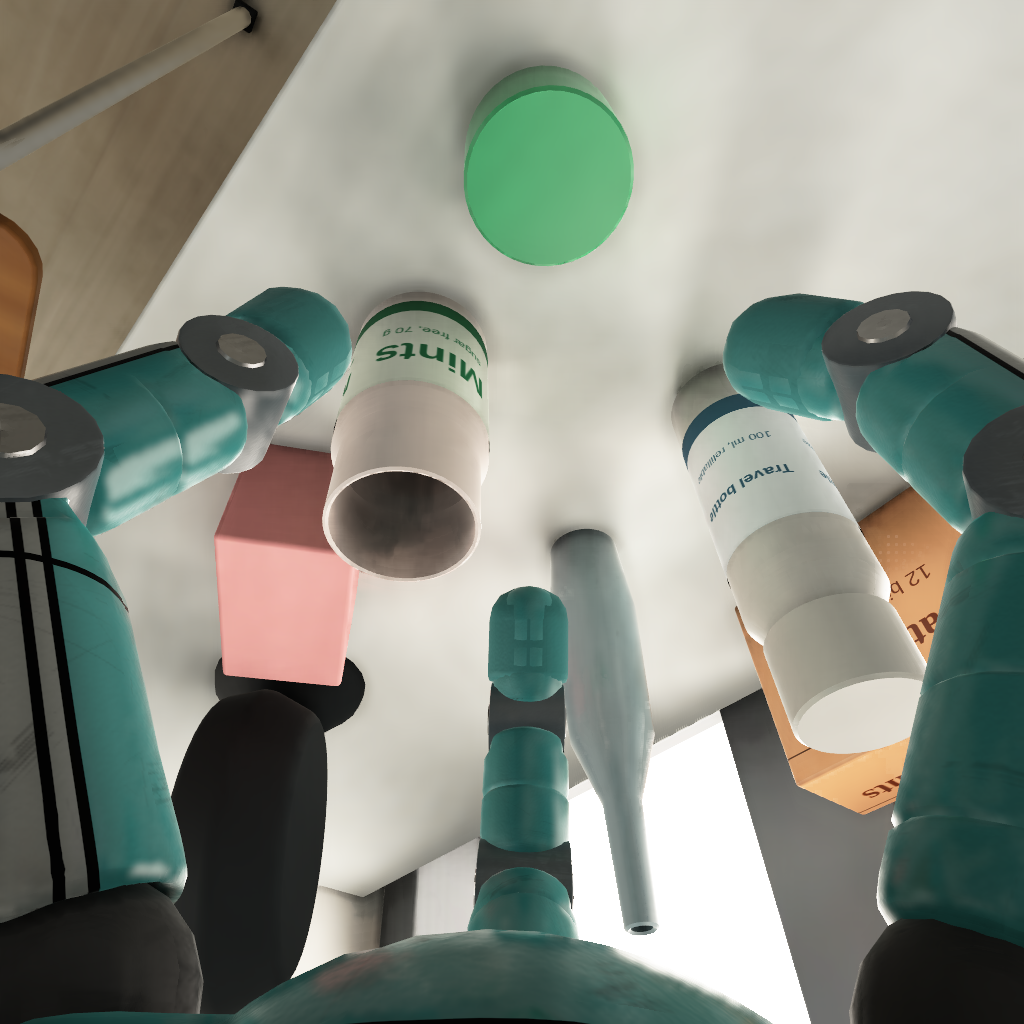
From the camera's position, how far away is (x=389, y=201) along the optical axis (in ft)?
0.756

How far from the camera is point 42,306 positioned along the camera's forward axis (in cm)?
93.5

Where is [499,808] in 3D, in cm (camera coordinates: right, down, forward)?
(-0.2, 5.8, 13.7)

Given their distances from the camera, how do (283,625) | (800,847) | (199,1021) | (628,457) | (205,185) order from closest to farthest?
(199,1021) < (283,625) < (628,457) < (800,847) < (205,185)

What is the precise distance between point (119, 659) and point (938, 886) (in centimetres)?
6.6

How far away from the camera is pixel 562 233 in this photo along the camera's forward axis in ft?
0.694

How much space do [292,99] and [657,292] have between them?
13.4 cm

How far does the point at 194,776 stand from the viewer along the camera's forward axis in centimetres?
29.0

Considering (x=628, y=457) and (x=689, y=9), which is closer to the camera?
(x=689, y=9)

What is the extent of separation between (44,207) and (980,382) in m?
1.052

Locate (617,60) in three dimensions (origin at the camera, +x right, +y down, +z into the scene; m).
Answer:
(0.031, -0.132, 0.207)

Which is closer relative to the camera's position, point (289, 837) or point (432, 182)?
point (432, 182)

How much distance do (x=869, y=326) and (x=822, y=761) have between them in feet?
0.824

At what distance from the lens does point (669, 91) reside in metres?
0.212

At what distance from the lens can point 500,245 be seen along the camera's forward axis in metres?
0.213

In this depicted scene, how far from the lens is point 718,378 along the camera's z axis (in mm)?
266

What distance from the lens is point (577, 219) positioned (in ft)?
0.686

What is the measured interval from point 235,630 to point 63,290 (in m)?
0.865

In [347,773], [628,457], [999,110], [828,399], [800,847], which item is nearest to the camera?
[828,399]

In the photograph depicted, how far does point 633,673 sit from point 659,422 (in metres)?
0.103

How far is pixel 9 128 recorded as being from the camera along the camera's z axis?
1.470ft

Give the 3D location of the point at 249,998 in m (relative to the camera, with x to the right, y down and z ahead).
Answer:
(-0.109, 0.201, 0.292)

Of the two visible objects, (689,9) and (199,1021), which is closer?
(199,1021)
